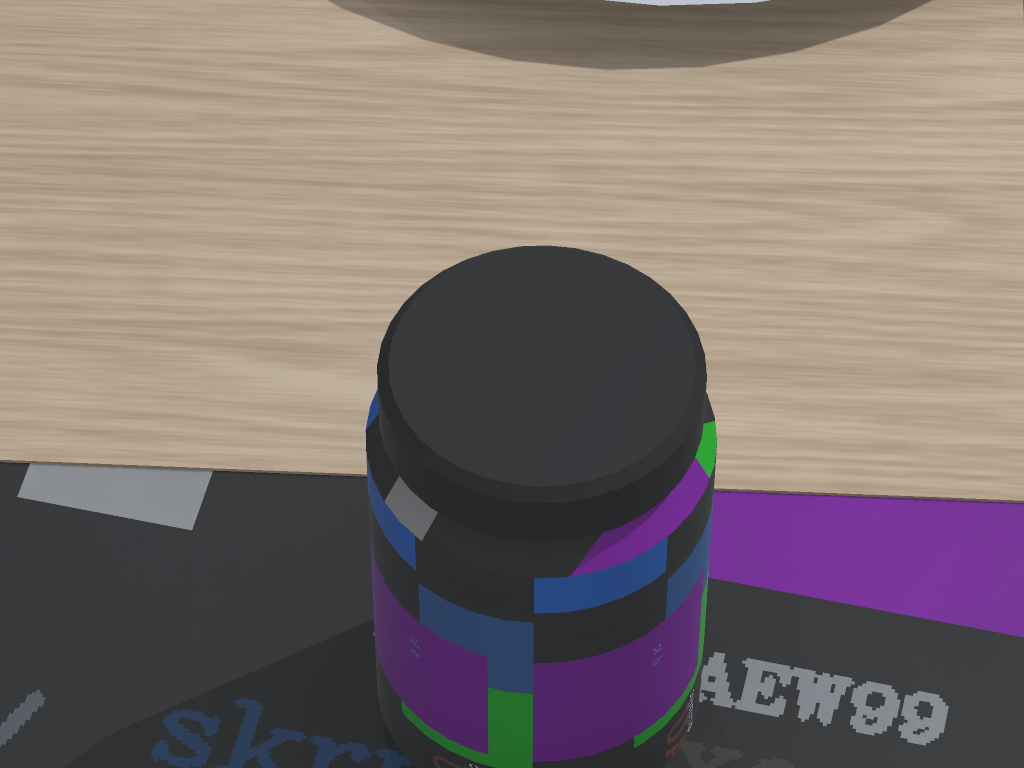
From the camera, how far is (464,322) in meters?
0.686

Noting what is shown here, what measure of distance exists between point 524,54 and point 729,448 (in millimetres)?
115

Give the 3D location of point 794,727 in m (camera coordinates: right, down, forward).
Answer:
(0.053, 0.065, 0.754)

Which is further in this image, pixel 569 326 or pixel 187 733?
pixel 187 733

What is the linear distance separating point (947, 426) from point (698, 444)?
127 millimetres

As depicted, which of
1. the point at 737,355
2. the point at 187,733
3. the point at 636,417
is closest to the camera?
the point at 636,417

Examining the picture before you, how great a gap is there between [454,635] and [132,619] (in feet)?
0.316

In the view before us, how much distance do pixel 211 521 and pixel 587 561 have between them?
129 millimetres

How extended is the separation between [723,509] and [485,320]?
0.116 metres

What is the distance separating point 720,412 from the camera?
2.626ft

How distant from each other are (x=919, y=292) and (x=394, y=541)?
17.2 cm

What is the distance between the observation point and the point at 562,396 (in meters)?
0.676

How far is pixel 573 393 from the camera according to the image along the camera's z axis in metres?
0.676

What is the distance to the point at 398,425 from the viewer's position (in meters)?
0.673

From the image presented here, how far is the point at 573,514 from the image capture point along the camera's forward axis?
668 millimetres

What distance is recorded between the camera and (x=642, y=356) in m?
0.681

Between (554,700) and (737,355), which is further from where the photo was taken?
(737,355)

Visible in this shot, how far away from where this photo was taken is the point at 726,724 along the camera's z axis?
755 mm

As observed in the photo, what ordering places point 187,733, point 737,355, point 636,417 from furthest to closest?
point 737,355 → point 187,733 → point 636,417

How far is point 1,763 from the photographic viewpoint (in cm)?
74.9

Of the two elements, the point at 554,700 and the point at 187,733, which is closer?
the point at 554,700

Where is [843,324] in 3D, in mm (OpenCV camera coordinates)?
(68, -12, 815)

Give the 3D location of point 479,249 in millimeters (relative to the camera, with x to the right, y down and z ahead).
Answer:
(-7, -28, 827)
